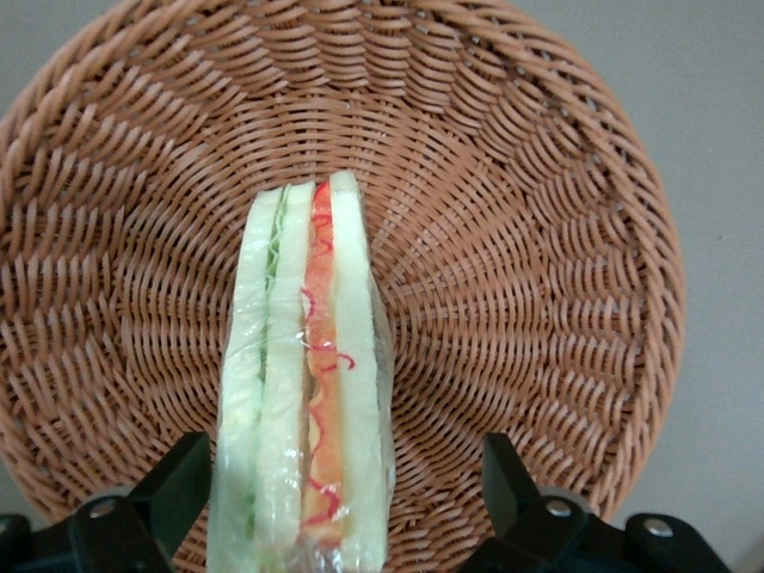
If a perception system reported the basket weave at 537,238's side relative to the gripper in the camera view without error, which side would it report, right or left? right
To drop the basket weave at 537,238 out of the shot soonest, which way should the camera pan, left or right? left
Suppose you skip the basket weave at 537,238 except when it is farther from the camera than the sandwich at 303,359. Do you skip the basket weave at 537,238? no
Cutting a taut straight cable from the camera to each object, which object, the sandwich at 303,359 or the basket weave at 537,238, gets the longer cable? the basket weave
